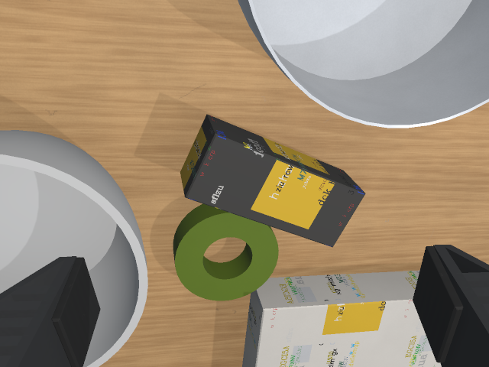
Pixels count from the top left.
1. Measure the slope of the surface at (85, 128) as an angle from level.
0°
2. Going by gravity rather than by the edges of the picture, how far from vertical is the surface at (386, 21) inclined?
90°
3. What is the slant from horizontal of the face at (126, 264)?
77°
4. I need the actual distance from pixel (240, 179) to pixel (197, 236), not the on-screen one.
53 millimeters
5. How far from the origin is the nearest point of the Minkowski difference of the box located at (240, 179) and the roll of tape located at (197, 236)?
4 millimeters
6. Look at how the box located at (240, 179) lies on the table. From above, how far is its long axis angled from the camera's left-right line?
26°
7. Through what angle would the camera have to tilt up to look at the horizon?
62°
